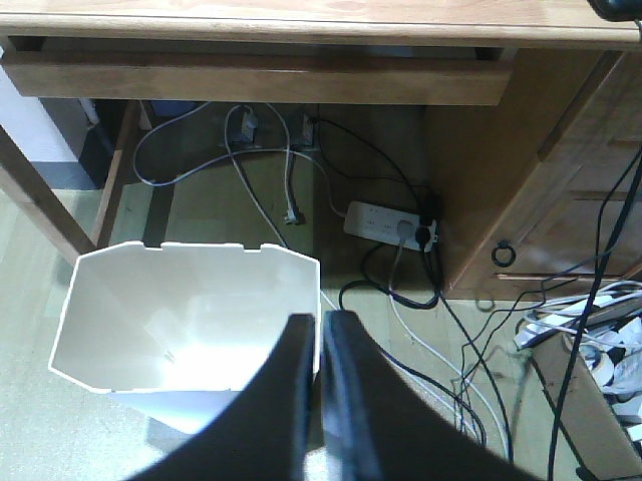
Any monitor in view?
no
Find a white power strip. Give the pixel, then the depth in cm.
x=386, y=223, 122 cm
